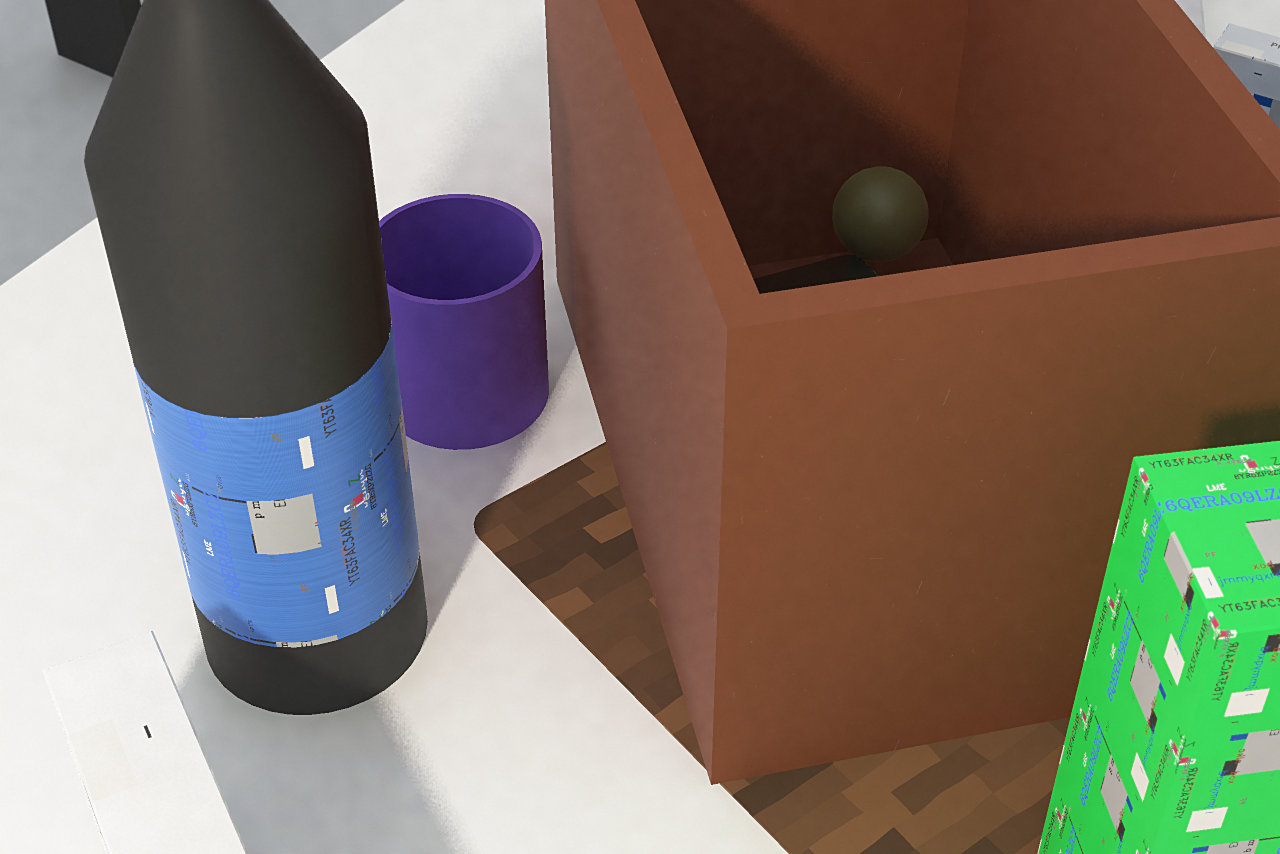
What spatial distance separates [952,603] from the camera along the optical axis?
2.168 feet

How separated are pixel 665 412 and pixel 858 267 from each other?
0.690 feet

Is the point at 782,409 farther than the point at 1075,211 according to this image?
No

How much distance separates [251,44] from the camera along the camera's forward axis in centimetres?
56.0

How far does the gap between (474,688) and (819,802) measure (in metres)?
0.140

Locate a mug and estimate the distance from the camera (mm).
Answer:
(469, 343), 792 mm

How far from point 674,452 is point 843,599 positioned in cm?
7.9

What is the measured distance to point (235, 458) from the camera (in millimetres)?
634

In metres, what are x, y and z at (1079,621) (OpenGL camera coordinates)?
(0.157, -0.070, -0.684)

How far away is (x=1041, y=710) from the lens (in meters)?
0.717

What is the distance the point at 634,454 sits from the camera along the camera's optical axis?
76.0 centimetres

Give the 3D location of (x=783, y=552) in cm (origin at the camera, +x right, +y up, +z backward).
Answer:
(4.7, -4.1, -62.3)

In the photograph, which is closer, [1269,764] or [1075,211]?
[1269,764]

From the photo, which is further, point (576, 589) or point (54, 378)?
point (54, 378)

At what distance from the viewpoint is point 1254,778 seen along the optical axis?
527mm

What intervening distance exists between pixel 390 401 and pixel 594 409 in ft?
0.658

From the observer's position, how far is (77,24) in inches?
97.91

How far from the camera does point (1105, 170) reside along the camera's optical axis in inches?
28.68
